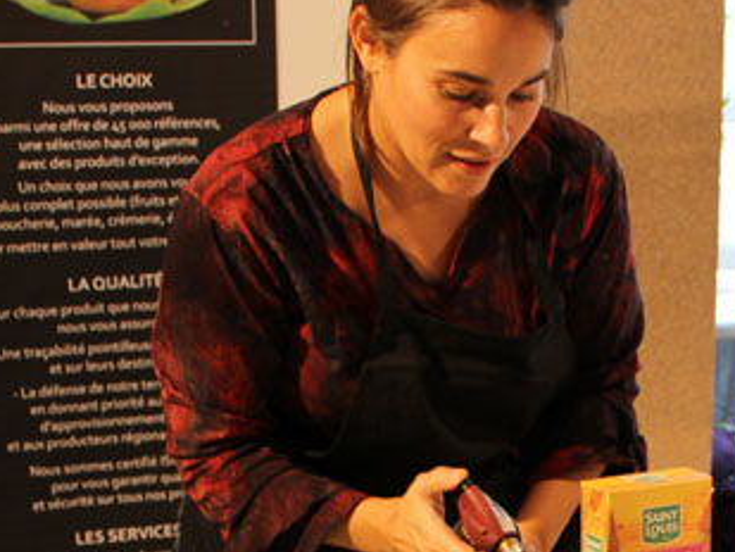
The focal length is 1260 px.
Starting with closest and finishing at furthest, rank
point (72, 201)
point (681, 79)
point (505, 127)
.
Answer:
point (505, 127)
point (72, 201)
point (681, 79)

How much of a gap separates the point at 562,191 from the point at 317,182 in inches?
12.3

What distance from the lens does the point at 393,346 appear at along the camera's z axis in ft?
5.02

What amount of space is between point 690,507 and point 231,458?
0.52m

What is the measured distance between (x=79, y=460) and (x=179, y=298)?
1053mm

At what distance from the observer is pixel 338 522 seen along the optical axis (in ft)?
4.63

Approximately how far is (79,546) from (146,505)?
0.15m

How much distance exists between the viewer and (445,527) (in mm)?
1289

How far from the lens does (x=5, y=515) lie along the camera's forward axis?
240 cm

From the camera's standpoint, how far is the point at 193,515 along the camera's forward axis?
173 cm

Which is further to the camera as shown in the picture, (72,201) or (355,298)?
(72,201)

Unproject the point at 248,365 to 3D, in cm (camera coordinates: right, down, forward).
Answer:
(-14, 11, 149)

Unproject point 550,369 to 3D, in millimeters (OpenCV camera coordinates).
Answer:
(228, 119, 1609)

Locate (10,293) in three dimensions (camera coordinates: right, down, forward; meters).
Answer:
(-0.69, 0.03, 2.38)

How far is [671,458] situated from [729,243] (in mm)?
3069

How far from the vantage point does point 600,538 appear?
4.26ft

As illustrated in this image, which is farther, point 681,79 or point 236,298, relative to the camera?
point 681,79

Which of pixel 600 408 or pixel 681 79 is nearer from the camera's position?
pixel 600 408

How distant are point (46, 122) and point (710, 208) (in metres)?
1.46

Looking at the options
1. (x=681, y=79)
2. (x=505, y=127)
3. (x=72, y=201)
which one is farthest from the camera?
(x=681, y=79)

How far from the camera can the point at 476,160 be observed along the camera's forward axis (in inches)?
56.0

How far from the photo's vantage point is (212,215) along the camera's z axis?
1.50 meters

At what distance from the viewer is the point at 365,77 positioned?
60.6 inches
